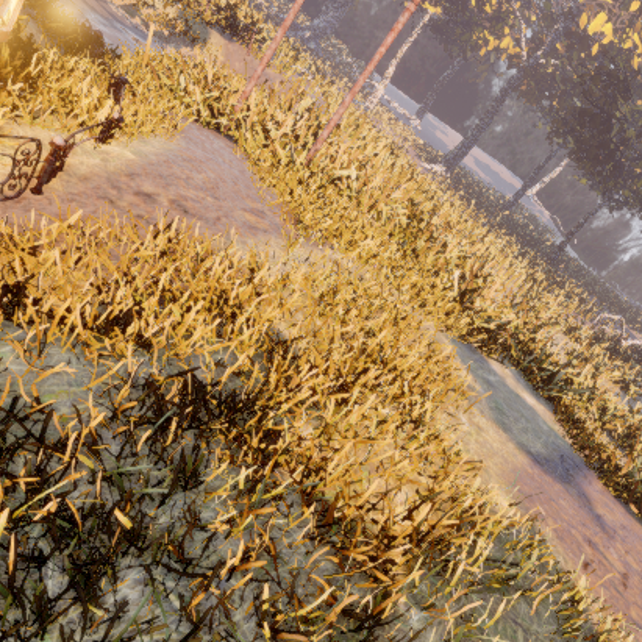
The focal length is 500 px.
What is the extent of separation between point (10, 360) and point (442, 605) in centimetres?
377

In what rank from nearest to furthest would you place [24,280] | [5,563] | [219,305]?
[5,563]
[24,280]
[219,305]

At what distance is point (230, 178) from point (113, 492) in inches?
275

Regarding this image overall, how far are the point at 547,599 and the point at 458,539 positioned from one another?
4.85 feet

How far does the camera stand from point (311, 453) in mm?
3959

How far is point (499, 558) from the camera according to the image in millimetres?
4489

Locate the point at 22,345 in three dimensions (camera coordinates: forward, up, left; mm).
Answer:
(4277, -240, 2389)

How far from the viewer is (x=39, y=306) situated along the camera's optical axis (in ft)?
14.5

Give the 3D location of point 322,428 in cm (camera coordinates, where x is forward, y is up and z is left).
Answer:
(446, -100, -2)

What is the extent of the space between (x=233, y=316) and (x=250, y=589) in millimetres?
3111

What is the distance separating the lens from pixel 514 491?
17.6 ft

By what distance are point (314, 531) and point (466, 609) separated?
4.10 ft

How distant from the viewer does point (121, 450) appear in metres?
3.44

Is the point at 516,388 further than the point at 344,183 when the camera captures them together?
No

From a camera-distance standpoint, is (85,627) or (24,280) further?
(24,280)

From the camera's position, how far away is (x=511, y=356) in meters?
11.4

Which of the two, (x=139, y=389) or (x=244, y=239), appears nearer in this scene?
(x=139, y=389)

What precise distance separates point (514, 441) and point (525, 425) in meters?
1.15

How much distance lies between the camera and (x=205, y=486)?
11.9ft

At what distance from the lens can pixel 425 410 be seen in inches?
227

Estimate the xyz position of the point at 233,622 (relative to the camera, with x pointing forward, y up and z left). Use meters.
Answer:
(2.58, -1.66, 0.48)

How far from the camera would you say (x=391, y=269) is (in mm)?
9926

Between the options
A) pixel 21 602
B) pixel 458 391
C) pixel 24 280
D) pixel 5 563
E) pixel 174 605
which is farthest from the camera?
pixel 458 391
